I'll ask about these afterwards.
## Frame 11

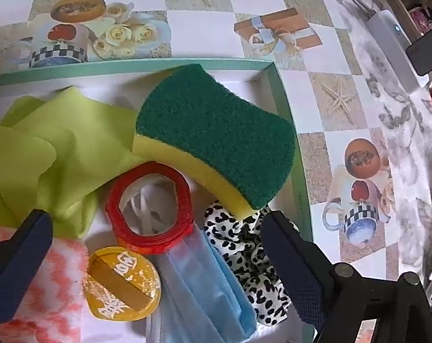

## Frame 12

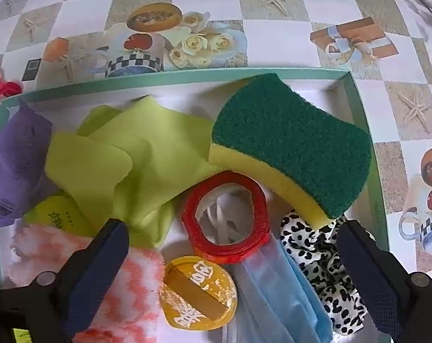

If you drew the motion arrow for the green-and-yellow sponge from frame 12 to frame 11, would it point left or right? left
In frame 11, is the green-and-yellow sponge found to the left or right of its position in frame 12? left
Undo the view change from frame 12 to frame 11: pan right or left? left
